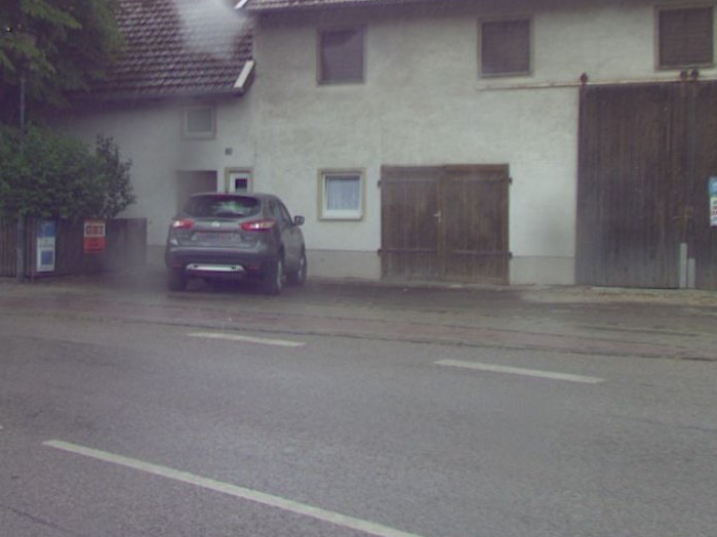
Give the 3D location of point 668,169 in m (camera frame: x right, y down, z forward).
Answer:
(5.32, -1.71, 18.77)

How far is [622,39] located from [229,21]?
862 cm

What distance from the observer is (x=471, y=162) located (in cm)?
1959

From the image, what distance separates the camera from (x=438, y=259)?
19.8 metres

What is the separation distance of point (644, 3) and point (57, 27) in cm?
1040

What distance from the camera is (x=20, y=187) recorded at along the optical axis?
16.4 metres

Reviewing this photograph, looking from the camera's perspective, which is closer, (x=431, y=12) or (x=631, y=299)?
(x=631, y=299)

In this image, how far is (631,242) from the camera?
62.1 ft

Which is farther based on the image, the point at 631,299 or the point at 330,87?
the point at 330,87

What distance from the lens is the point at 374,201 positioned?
65.8 ft

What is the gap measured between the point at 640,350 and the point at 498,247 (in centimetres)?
908

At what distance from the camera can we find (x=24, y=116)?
18809 mm

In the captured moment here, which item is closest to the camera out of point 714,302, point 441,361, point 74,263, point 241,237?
point 441,361

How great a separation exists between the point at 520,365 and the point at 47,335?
5.02m

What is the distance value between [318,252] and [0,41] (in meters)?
7.38

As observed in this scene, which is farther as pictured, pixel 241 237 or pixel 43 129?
pixel 43 129

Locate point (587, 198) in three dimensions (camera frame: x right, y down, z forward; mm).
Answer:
(4016, -1257, 19051)

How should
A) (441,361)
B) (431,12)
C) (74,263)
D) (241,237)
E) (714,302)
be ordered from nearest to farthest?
1. (441,361)
2. (241,237)
3. (714,302)
4. (74,263)
5. (431,12)

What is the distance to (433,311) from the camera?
14.0 meters

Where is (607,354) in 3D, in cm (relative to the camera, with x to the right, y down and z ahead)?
(235, 78, 1038)

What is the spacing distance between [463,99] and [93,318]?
30.6 ft

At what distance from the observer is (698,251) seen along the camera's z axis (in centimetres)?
1867

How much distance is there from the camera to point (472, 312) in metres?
13.9
